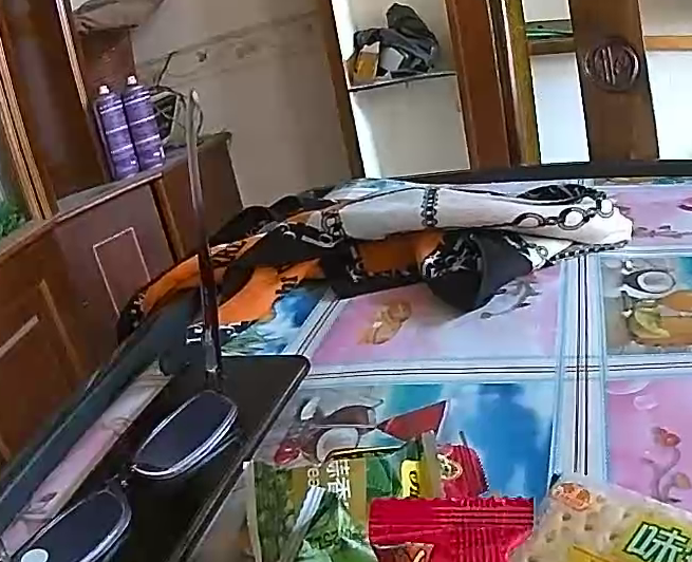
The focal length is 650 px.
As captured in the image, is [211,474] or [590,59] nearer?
[211,474]

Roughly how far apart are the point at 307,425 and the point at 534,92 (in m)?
1.316

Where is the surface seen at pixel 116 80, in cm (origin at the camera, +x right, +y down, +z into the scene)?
(-56.0, -50.4, 146.7)

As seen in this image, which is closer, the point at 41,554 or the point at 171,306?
the point at 41,554

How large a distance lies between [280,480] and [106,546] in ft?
0.270

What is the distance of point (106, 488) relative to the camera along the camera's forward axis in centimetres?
25.2

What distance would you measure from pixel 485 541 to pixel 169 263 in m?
1.391

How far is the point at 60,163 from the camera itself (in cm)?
146.0

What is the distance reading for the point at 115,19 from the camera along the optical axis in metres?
1.407

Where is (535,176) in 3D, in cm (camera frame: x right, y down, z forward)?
(16.9, -10.0, 57.9)

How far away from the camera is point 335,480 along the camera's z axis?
0.635 ft

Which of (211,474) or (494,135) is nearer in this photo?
(211,474)

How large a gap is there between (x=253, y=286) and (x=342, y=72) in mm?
1066

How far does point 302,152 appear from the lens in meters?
1.691

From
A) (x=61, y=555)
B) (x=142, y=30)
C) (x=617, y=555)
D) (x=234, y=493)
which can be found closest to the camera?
(x=617, y=555)

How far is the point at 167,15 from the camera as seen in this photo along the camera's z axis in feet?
5.319

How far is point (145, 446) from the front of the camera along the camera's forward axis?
0.273 metres

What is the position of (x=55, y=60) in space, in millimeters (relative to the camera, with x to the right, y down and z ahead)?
(-687, -545, 1369)

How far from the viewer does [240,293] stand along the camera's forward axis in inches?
16.14

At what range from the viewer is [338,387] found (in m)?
0.309

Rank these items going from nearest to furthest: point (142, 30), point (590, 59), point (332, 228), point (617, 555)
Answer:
point (617, 555) < point (332, 228) < point (590, 59) < point (142, 30)

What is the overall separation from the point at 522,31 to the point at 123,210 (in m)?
0.934

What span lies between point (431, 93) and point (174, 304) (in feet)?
3.761
